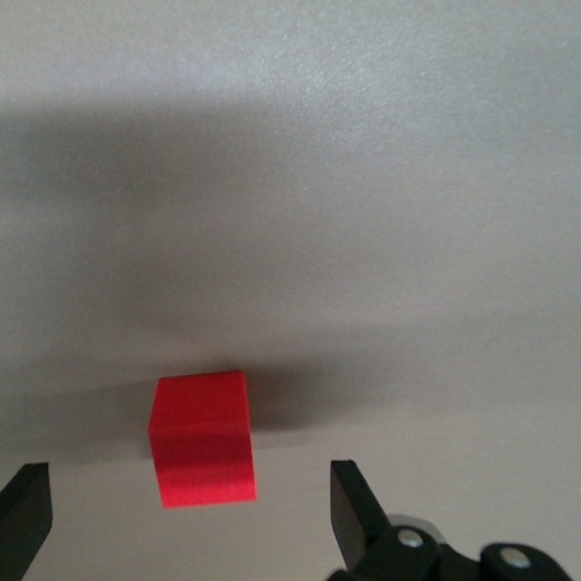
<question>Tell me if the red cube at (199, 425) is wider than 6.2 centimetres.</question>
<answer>No.</answer>
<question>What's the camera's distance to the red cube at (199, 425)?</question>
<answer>165 millimetres.</answer>
